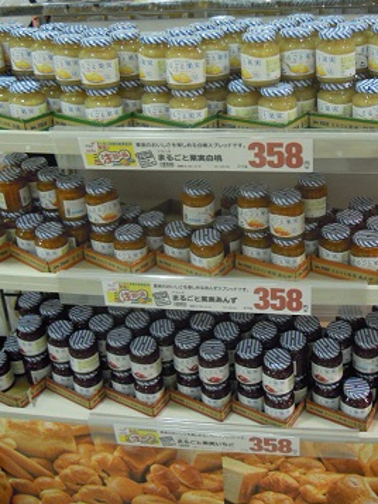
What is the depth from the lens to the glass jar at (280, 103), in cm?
109.8
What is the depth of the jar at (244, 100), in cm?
114.5
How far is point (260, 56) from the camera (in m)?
1.008
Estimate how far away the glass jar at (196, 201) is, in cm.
130.3
